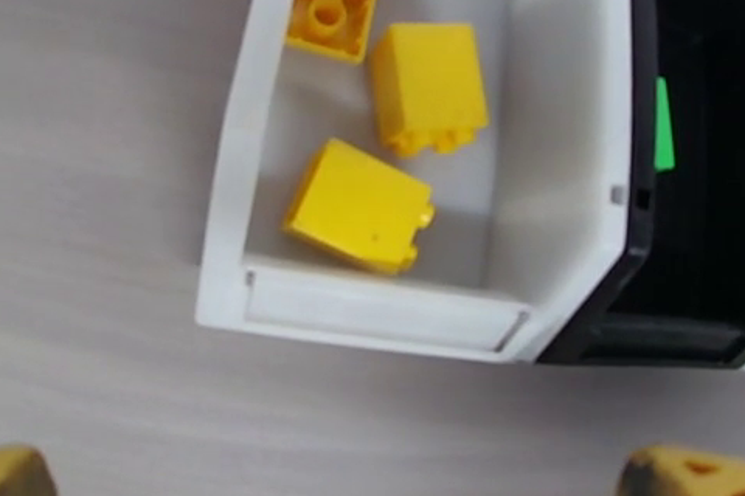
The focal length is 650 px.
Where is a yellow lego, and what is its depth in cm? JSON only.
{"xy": [356, 208], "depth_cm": 21.2}
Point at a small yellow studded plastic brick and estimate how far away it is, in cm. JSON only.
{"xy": [429, 93], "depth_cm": 22.2}
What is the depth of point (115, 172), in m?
0.23
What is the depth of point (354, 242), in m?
0.21
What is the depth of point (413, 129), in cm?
21.9
